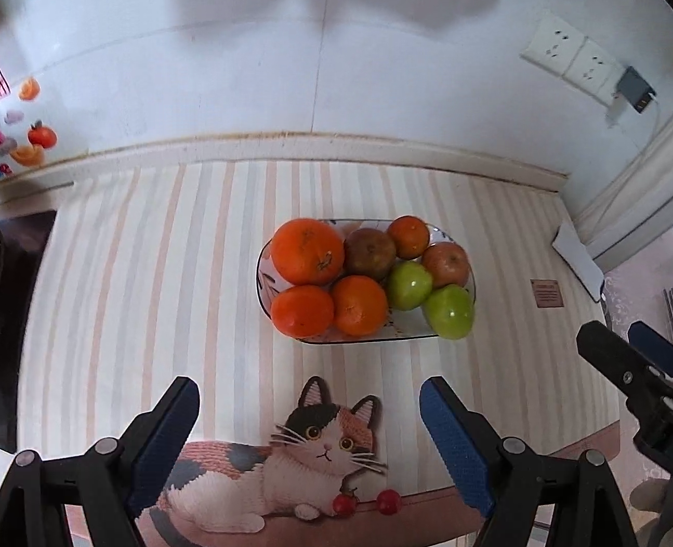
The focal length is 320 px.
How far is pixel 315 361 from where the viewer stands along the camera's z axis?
34.7 cm

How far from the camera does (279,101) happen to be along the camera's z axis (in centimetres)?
38.2

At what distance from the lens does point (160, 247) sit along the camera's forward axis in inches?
14.84

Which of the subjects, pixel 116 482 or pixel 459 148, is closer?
pixel 116 482

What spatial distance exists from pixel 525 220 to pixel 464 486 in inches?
21.88

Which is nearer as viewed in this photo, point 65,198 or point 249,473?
point 249,473

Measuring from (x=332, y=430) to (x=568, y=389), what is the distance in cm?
37.7

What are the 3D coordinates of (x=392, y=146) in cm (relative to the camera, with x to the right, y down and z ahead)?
(9.0, -19.7, 46.5)

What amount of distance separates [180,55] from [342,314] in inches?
14.23

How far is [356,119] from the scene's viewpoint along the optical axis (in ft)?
1.40

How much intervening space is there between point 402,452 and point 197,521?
246 mm

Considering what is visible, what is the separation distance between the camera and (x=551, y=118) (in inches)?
15.82

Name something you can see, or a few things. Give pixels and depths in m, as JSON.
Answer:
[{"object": "patterned oval plate", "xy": [265, 286], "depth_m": 0.353}, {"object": "brown fruit", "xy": [369, 254], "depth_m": 0.344}, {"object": "red apple", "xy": [446, 264], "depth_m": 0.348}, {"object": "phone", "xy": [579, 259], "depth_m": 0.479}, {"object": "small brown label", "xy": [548, 294], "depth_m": 0.444}]

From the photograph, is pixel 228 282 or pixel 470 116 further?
pixel 470 116

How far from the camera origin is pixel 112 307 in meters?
0.33

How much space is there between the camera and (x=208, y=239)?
392 millimetres

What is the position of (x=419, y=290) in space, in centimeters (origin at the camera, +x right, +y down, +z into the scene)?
(9.0, 1.8, 33.9)

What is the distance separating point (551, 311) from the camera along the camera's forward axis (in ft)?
1.41
